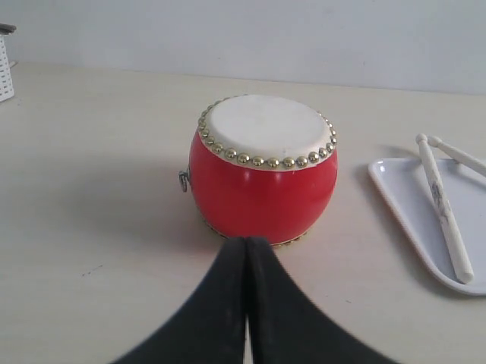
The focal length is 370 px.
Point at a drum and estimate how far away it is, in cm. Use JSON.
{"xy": [263, 172], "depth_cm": 28.6}
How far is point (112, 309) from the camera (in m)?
0.288
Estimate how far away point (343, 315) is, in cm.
29.8
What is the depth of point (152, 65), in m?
0.653
